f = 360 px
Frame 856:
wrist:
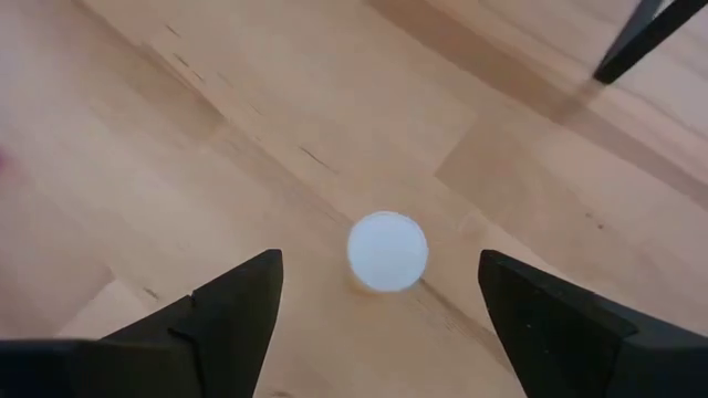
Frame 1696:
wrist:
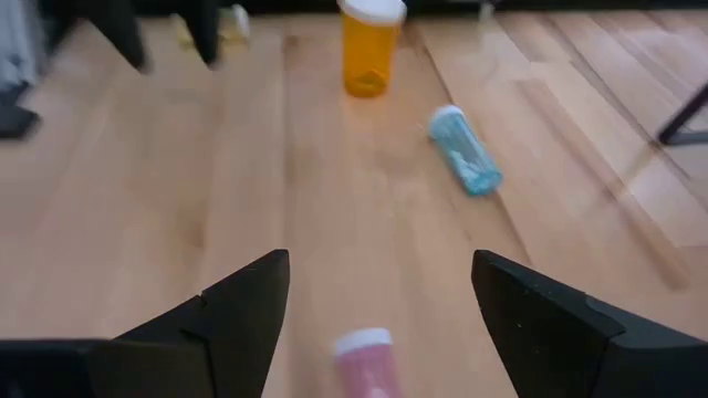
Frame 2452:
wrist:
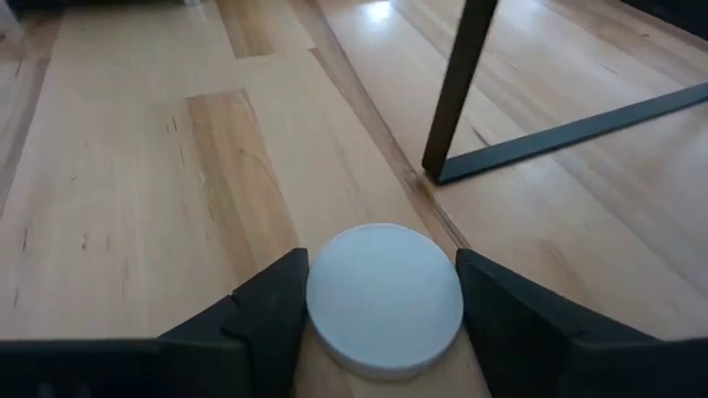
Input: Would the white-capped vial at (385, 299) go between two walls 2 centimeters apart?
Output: No.
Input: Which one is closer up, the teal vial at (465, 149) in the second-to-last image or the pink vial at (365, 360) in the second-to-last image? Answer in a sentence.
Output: I'd say the pink vial.
